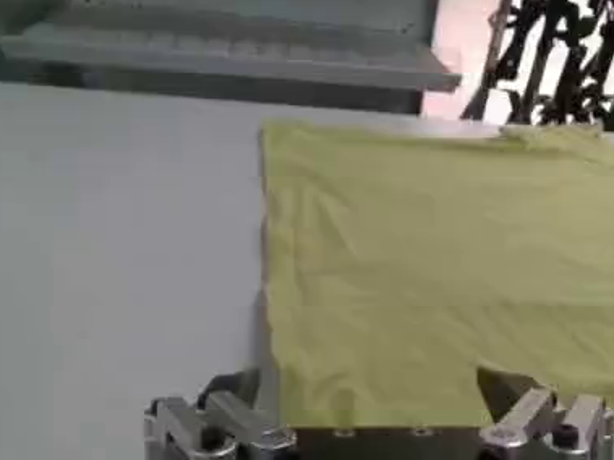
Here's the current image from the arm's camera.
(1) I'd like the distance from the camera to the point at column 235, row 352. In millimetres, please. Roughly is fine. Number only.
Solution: 289
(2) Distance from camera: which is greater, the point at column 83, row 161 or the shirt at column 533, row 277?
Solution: point at column 83, row 161
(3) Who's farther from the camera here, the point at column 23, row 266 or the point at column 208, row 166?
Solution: point at column 208, row 166
